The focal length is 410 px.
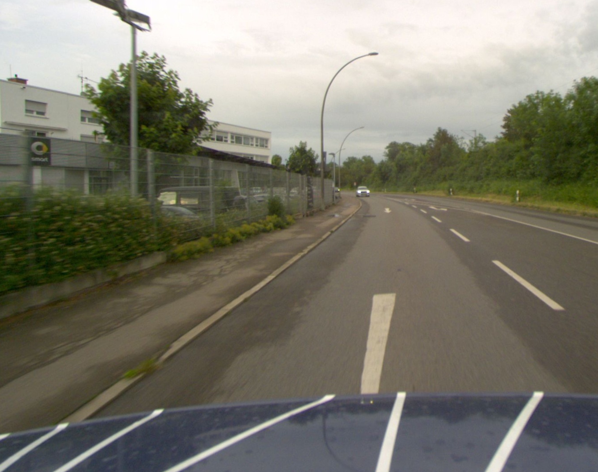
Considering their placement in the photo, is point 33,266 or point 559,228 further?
point 559,228

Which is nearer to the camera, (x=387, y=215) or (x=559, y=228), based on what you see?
(x=559, y=228)

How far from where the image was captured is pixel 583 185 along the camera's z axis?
65.7 ft

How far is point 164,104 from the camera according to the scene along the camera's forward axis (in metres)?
11.9

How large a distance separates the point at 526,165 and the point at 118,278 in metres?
31.9

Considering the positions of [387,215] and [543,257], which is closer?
[543,257]

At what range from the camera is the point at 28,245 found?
19.7ft

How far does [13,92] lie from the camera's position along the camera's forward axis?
39.7 m

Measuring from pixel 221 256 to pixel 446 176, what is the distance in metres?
53.6

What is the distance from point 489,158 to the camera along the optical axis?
41253 millimetres

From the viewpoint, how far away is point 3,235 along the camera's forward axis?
5625mm

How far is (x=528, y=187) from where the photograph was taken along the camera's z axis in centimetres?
2722

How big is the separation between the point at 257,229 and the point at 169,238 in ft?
14.6

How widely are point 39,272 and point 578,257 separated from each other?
8.85 metres

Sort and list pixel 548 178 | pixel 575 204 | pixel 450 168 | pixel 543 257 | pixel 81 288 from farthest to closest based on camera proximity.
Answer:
pixel 450 168, pixel 548 178, pixel 575 204, pixel 543 257, pixel 81 288

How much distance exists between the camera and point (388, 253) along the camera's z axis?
9.95 meters

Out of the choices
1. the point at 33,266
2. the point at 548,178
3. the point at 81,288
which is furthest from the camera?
the point at 548,178

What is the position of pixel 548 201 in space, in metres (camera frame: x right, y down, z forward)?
(15.85, -2.03, 22.63)

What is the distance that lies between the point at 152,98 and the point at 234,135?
2135 inches

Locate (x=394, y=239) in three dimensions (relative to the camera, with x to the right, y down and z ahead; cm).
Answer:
(302, 11, 1222)

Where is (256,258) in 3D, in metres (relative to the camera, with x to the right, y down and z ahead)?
(-0.80, 0.47, 9.99)

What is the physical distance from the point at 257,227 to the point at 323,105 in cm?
1430

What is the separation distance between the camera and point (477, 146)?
158ft
